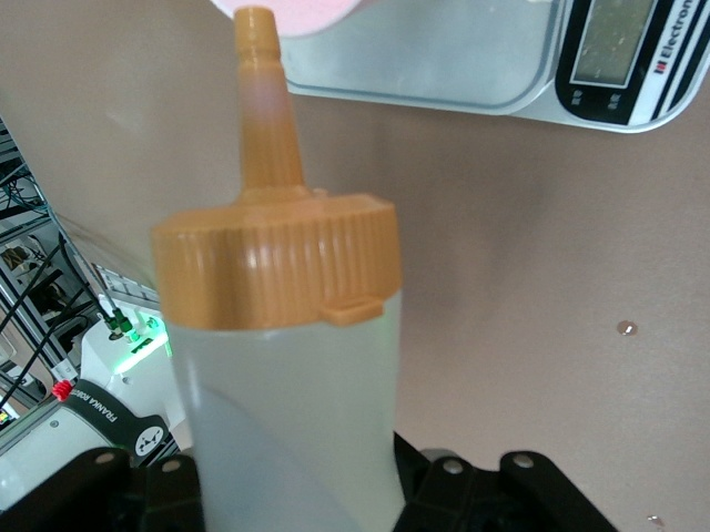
### I'd like the distance from the camera to the point at (414, 61). In centimeters, please.
19.5cm

### Assess if the point at (677, 511) is at a larger distance from the camera than the point at (199, 353).
yes

### closer to camera: the point at (308, 232) or the point at (614, 206)?
the point at (308, 232)

### How far from the camera would you say the point at (637, 126) is? In centimeters, please.
18.0cm

### Depth reading at the point at (521, 248)? In centimeters, please.
26.1cm

### what's the real distance the point at (677, 511) to the point at (308, 232)
In centimeters, please.
38.7cm

### I need the actual distance from the point at (521, 248) to the point at (614, 206), not the on-screen one. In centimeters, please.
5.6cm

